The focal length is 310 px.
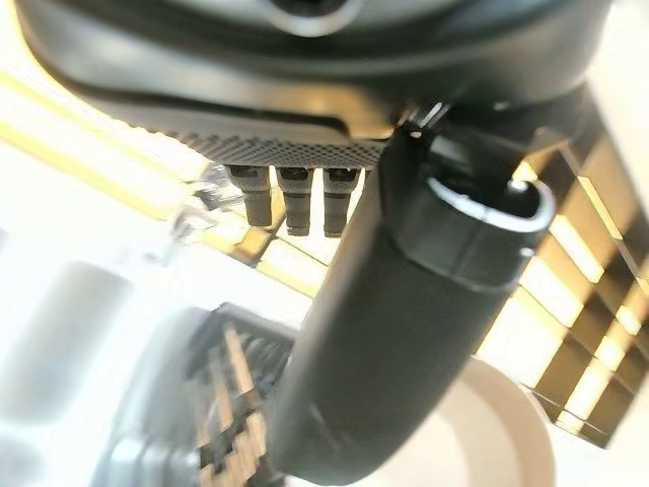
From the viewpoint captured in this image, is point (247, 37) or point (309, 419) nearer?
point (247, 37)

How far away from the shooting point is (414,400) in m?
0.068

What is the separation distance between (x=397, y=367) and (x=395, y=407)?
0.012 m

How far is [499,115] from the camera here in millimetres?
47

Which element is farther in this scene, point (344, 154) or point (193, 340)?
point (193, 340)

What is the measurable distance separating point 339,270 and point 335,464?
0.188 feet

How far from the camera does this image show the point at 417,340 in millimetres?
61

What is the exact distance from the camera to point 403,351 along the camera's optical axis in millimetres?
62

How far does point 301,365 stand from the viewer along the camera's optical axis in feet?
0.251

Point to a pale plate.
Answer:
[486,436]

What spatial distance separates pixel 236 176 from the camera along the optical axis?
11.4 cm

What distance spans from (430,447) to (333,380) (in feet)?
0.948

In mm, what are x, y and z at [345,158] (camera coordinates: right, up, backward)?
(1, 22, -70)

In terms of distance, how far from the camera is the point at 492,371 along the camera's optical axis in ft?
1.007

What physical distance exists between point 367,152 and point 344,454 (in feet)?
0.248

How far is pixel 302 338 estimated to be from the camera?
7.8 cm

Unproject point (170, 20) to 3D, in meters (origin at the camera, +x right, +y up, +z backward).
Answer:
(-0.022, 0.030, -0.040)
